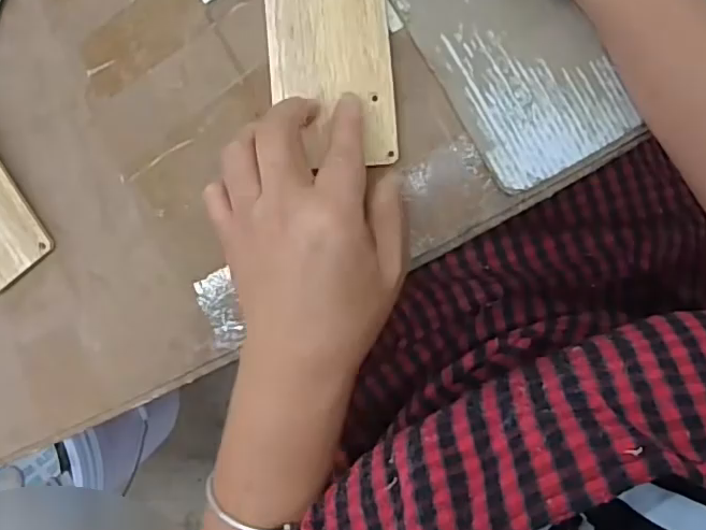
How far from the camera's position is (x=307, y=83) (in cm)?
34.1

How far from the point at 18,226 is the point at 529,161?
0.300 meters

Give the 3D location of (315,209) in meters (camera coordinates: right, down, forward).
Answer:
(-0.016, -0.024, 0.289)

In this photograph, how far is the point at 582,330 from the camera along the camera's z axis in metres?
0.396

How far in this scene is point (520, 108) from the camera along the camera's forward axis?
0.334 meters

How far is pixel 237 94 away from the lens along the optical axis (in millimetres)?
357

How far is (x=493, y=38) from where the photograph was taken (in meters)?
0.333

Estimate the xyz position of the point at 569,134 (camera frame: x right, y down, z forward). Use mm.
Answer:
(116, -67, 332)

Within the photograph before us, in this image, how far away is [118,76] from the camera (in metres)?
0.363

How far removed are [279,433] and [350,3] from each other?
22.2cm

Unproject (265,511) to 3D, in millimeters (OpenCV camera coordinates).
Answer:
(-40, 120, 305)

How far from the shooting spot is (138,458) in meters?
0.922

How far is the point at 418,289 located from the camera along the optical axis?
50.8cm

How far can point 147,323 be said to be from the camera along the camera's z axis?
1.235 feet
